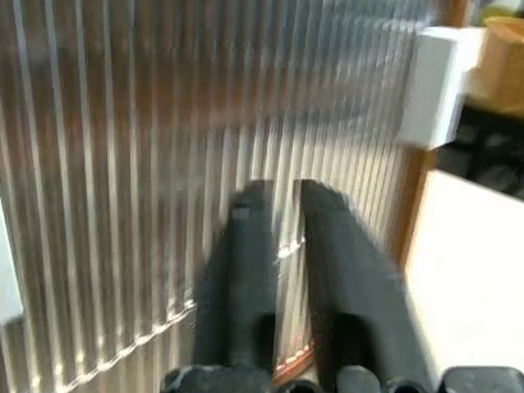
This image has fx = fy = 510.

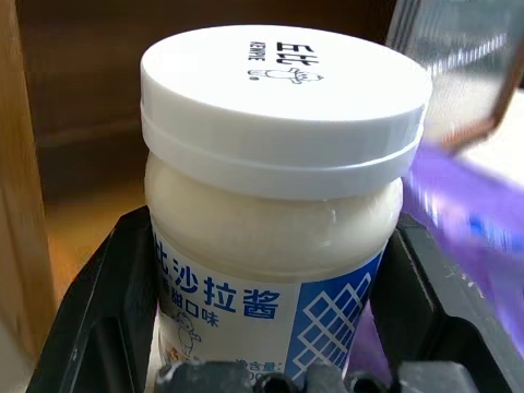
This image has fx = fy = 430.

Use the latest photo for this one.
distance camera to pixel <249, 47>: 0.083 metres.
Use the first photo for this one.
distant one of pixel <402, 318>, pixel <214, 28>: Pixel <214, 28>.
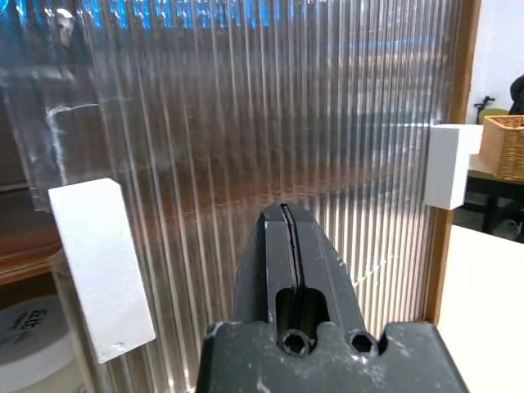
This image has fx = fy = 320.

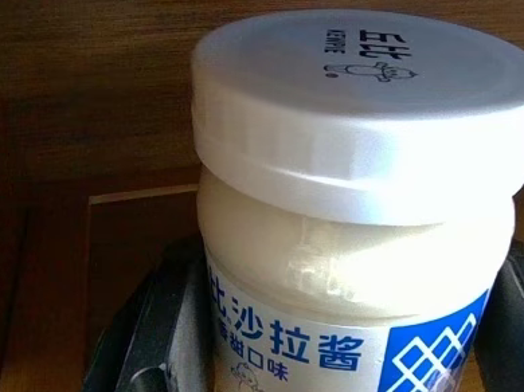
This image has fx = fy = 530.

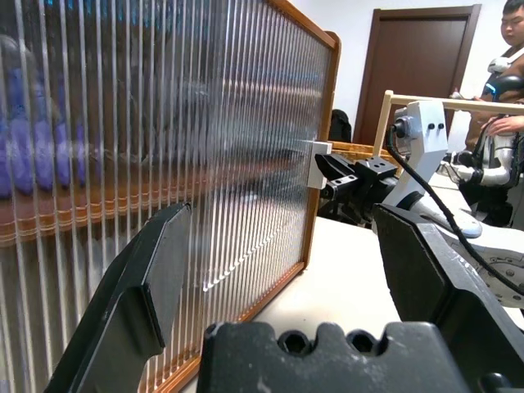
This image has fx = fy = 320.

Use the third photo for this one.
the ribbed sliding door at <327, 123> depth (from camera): 0.173 metres.
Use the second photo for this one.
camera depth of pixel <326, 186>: 0.063 metres.
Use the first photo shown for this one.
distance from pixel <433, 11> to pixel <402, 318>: 0.217 metres.
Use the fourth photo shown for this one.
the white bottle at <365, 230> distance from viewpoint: 0.064 metres.
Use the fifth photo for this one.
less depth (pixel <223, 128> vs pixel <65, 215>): Pixel <65, 215>.
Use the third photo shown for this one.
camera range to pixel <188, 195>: 0.139 metres.
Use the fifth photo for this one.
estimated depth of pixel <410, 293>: 0.084 metres.
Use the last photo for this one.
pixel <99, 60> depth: 0.144 metres.
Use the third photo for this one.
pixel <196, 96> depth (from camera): 0.130 metres.
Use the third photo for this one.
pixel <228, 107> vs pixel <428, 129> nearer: Pixel <228, 107>.
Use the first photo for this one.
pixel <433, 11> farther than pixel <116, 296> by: 0.092 metres.
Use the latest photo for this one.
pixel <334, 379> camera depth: 0.052 metres.
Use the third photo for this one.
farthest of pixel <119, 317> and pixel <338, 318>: Pixel <119, 317>.
